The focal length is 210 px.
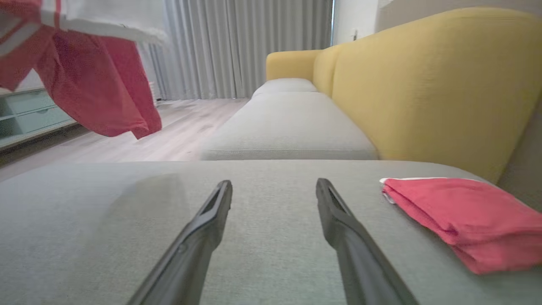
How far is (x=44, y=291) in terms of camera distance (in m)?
0.20

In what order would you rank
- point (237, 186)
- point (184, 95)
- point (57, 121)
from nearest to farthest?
point (237, 186) → point (57, 121) → point (184, 95)

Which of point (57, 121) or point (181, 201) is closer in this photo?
point (181, 201)

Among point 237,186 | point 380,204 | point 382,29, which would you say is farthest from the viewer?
point 382,29

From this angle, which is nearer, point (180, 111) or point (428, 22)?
point (428, 22)

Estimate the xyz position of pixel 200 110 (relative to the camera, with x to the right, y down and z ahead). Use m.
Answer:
(-0.949, -0.793, 2.798)

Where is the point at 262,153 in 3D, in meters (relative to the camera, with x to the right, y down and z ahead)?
(-0.027, -0.049, 0.630)

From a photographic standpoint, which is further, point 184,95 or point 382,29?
point 184,95

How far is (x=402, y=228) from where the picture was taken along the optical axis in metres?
0.26

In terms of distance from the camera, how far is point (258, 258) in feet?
0.73

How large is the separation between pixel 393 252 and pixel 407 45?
0.57m

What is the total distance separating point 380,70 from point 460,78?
277 mm

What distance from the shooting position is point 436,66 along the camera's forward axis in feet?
1.51

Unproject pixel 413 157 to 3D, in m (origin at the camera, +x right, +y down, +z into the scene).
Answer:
(0.381, -0.031, 0.553)

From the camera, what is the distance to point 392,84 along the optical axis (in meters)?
0.59

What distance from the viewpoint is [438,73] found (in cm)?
46.0

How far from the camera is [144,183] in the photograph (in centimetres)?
37.4

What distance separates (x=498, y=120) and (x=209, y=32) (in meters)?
3.72

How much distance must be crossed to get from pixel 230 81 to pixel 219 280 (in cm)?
370.8

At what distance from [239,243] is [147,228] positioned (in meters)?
0.13

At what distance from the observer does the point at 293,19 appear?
3052mm

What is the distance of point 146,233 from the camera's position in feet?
0.85

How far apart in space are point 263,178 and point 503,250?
306mm
